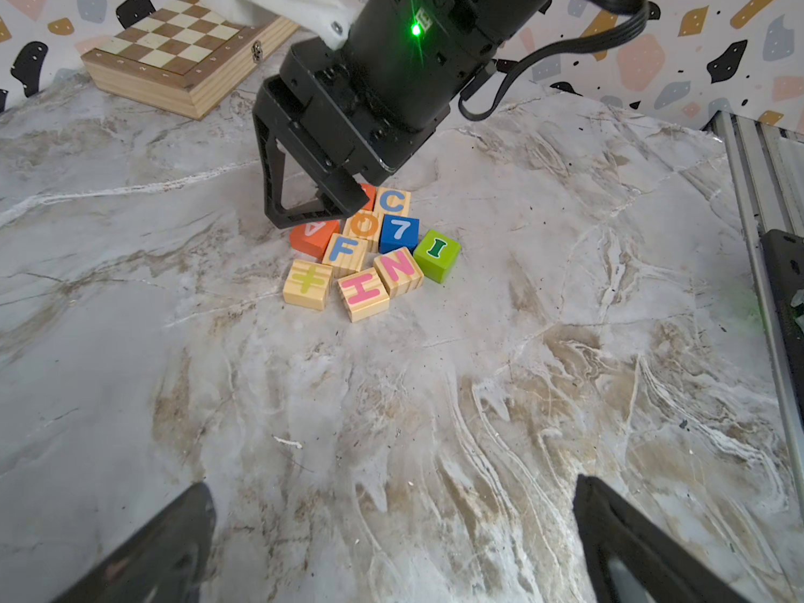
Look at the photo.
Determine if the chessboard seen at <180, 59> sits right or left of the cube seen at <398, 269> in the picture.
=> left
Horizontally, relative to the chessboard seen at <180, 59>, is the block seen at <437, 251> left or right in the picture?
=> right
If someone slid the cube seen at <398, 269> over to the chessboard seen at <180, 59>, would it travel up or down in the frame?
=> up
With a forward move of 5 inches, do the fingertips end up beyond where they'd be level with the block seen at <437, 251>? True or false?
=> False.
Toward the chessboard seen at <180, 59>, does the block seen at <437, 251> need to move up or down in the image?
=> up
